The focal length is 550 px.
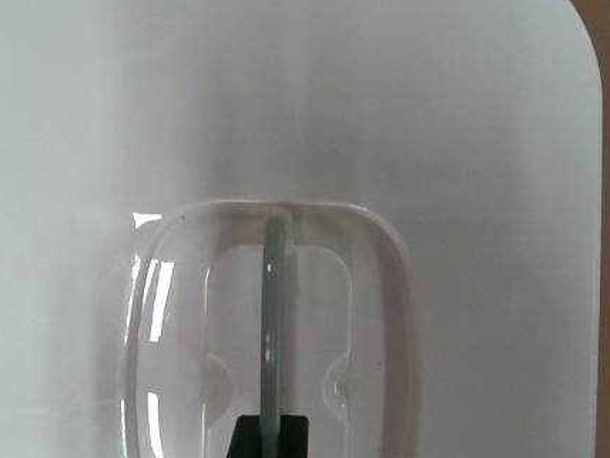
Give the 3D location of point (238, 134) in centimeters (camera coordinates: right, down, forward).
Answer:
(-2.4, -3.3, 19.7)

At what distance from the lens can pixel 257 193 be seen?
19.9 cm

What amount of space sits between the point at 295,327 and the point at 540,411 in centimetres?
9.7

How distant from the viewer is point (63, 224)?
0.617ft

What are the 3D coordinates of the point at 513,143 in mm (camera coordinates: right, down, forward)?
(75, -31, 198)

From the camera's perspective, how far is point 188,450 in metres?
0.193

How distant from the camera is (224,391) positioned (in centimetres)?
19.4

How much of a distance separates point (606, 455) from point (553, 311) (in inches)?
14.45

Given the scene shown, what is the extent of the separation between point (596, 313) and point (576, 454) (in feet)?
0.175

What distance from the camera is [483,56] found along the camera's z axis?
0.196 meters

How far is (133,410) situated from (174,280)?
48 millimetres

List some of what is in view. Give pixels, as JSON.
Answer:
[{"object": "thin clear handle", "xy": [272, 323]}]

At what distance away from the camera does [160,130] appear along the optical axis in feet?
0.637

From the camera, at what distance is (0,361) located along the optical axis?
182mm

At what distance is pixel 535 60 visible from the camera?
0.641 ft
